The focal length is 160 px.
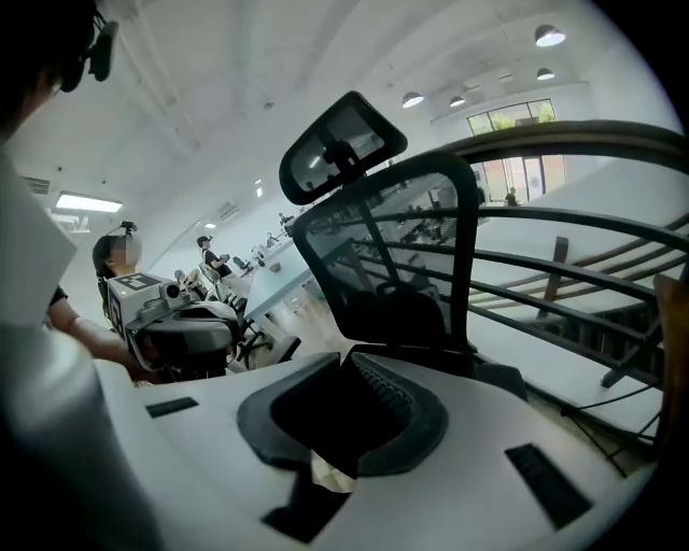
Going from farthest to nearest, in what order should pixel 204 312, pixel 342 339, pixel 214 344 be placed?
pixel 342 339
pixel 204 312
pixel 214 344

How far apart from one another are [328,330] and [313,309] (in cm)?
49.2

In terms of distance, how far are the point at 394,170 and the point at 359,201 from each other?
0.11m

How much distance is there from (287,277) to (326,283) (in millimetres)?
563

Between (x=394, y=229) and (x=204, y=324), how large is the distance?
0.38 m

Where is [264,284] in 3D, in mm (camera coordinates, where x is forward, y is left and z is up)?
(1150, 602, -76)

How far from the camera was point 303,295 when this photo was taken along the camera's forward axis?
7.797 ft

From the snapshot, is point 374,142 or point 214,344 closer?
point 214,344

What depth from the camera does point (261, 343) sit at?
1824 millimetres

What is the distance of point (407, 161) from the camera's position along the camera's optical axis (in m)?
0.28

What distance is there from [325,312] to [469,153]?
182.1 cm

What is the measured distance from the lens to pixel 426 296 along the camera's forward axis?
1.224 ft

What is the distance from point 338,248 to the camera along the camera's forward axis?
47.0cm

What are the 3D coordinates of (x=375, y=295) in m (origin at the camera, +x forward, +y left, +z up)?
(0.465, -0.090, -0.061)

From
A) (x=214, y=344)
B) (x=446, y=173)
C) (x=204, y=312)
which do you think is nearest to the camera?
(x=214, y=344)

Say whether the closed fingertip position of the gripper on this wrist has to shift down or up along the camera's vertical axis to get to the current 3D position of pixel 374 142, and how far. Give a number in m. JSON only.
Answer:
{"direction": "up", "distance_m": 0.325}

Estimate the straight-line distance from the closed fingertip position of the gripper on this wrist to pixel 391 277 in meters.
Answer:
0.34

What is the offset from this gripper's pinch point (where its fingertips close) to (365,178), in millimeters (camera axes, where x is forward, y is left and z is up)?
(242, -57, 281)

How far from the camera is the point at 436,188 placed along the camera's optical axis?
266 millimetres

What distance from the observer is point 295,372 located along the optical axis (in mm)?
77

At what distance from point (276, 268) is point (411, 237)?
1.18 meters

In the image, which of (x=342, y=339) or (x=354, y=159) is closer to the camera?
(x=354, y=159)

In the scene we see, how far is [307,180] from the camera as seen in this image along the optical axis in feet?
1.34

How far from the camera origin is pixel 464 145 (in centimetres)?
31.8

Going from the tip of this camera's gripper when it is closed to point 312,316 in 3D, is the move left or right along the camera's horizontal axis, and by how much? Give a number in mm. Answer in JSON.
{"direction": "left", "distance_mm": 368}

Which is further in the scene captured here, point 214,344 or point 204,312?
point 204,312

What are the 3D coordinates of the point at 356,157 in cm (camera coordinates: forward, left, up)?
(32.9, -2.9, 27.2)
